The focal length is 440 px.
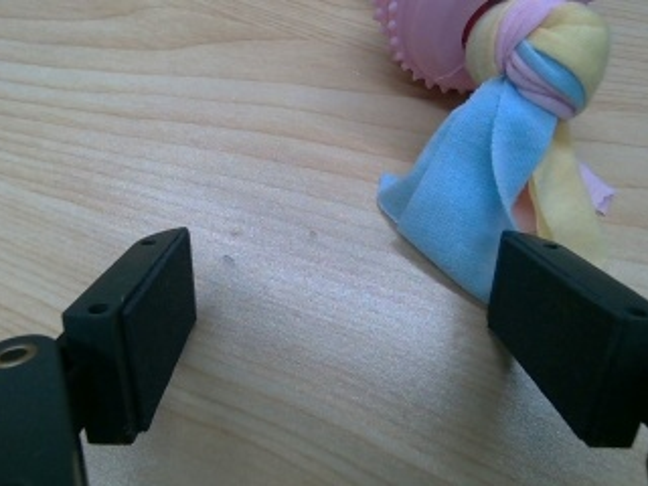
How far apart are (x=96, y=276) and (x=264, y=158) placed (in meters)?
0.054

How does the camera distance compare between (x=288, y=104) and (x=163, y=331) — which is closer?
(x=163, y=331)

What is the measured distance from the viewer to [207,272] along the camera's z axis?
0.108m

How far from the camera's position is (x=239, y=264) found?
4.29 inches

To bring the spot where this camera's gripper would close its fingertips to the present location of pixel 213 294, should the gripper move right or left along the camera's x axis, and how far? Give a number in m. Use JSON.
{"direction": "left", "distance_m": 0.031}

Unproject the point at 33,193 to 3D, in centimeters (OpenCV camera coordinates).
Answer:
(-8.0, -1.4, 11.7)

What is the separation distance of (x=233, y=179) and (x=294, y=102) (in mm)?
34

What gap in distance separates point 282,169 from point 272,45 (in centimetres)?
5.3

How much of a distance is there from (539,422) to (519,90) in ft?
0.233

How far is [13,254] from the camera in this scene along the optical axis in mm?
108

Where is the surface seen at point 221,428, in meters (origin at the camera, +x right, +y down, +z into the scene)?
(-0.021, 0.039, 0.091)

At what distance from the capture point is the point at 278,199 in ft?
0.389

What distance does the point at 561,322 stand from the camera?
2.78 inches

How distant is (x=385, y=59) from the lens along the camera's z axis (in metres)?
0.147

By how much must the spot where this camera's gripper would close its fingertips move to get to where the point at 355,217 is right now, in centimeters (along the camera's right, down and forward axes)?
(0.4, -1.3, 0.4)

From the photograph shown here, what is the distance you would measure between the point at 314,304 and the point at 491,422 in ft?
0.149

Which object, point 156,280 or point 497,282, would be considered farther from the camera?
point 497,282

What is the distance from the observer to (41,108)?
13.2 cm

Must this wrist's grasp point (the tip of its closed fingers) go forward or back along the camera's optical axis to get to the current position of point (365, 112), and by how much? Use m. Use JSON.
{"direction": "forward", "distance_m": 0.022}

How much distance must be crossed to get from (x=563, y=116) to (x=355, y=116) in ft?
0.188

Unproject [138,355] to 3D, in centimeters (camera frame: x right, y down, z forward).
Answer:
(-2.7, 1.6, 6.2)

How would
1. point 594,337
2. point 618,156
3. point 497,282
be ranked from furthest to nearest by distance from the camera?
point 618,156 → point 497,282 → point 594,337

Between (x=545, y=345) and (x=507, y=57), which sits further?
(x=507, y=57)

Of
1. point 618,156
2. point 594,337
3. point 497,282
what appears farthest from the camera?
point 618,156

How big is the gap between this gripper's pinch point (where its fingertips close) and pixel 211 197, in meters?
0.040

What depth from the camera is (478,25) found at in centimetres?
10.1

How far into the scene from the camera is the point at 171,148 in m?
0.126
